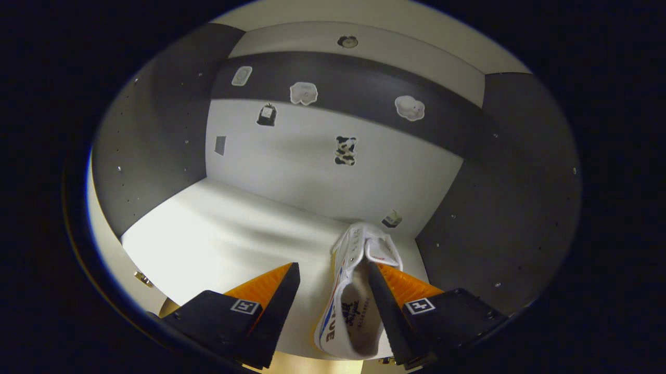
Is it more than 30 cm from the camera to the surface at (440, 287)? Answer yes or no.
no

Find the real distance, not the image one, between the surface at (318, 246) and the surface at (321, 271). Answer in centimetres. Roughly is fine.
5 cm

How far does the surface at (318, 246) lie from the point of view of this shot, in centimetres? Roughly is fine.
24 cm

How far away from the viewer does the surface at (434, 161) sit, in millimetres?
232 mm

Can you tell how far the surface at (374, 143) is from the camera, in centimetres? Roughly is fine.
24 cm

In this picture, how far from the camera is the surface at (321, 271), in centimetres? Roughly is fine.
20 cm

